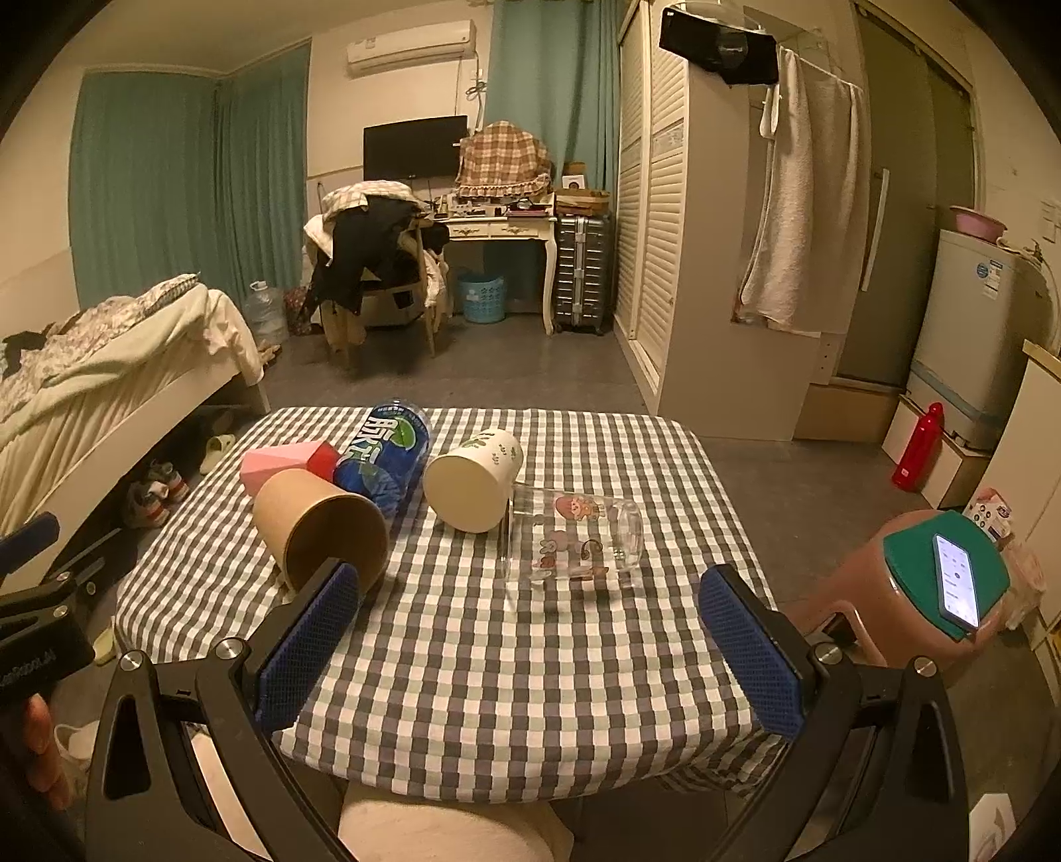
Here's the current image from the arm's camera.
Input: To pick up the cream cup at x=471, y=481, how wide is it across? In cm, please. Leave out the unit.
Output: 8.9
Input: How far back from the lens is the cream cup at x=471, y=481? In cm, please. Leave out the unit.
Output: 31.3
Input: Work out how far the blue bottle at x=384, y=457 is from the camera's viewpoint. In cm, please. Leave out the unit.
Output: 32.3
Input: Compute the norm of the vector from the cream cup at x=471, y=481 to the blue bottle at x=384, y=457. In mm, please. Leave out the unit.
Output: 77
